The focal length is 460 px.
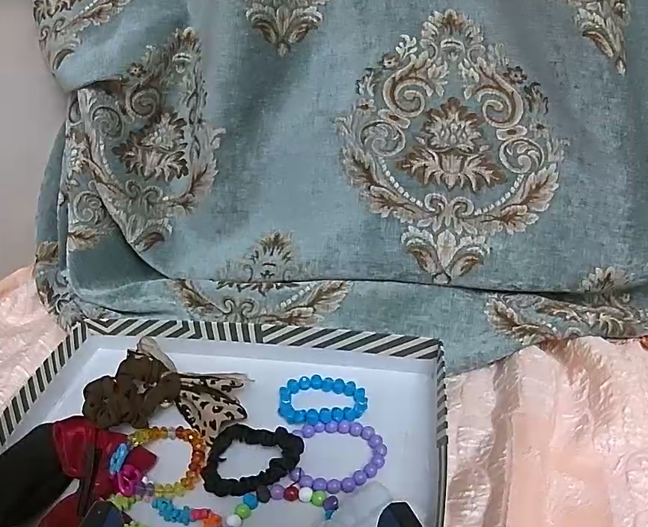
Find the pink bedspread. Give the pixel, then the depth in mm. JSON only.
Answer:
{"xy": [575, 498], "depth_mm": 248}

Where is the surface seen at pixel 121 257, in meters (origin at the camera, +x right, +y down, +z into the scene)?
(-0.227, -0.014, 0.492)

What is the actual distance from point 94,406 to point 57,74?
0.366 metres

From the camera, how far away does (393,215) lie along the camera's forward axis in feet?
1.406

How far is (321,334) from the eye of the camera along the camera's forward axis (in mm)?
363

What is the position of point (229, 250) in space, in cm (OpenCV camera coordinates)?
(-9.7, -1.5, 47.6)

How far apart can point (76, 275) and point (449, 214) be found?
1.297 ft

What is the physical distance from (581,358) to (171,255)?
1.378 feet

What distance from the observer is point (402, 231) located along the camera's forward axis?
1.407 ft

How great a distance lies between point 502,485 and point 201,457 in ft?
0.659

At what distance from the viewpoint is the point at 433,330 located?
1.334ft

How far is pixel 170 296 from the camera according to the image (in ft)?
1.565

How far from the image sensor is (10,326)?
466mm

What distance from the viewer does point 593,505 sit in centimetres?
24.2

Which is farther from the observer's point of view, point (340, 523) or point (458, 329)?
point (458, 329)

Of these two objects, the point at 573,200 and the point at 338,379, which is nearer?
the point at 338,379

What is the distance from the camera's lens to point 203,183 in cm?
45.5

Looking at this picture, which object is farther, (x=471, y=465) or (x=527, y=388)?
(x=527, y=388)
